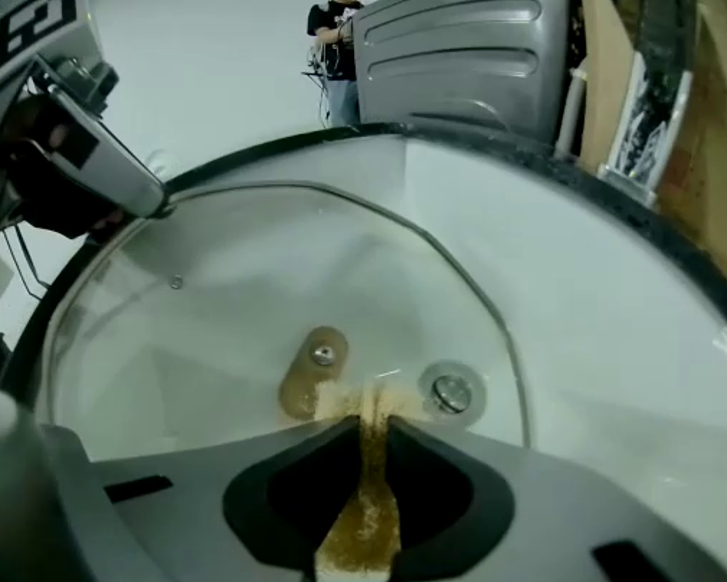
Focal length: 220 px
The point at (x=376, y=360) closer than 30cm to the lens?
Yes.
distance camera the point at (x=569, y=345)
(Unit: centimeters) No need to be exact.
12
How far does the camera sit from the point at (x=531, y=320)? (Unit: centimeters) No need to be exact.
15
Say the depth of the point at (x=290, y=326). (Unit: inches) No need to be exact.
7
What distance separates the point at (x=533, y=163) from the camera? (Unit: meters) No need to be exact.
0.11
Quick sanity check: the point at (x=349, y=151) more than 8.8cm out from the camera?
Yes.
